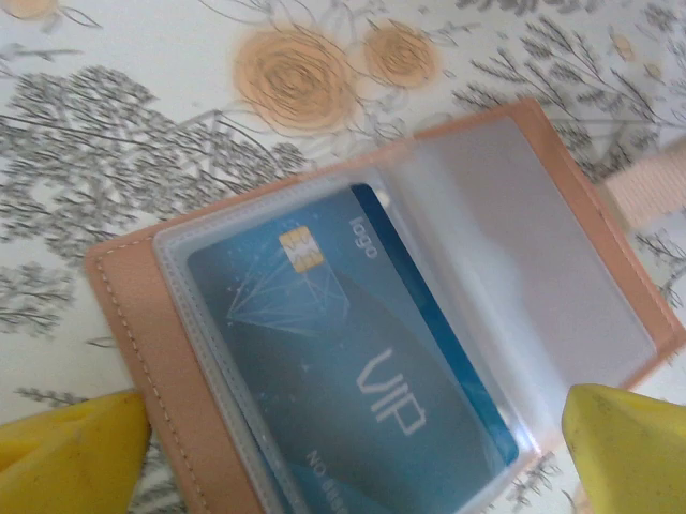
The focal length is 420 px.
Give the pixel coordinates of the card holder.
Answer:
(134, 311)

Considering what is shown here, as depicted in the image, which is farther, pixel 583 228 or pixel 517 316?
pixel 583 228

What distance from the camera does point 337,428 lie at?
99 millimetres

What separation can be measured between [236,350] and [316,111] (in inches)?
3.15

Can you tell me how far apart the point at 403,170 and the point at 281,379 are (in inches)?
2.90

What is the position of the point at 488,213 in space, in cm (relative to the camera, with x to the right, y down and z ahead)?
(4.6, -1.4, 13.6)

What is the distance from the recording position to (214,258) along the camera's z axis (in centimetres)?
10.2

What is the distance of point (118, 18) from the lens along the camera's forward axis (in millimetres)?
124

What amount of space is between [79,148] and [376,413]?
0.104 m

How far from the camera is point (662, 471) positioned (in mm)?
65

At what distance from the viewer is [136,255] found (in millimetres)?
104

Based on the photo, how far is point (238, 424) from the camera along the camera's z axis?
0.096m

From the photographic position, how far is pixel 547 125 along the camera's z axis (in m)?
0.159

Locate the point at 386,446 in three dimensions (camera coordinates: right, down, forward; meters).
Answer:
(0.010, 0.046, 0.101)

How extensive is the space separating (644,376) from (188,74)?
0.172 meters

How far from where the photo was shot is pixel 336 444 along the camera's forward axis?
0.099m

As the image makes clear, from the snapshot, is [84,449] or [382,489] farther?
[382,489]
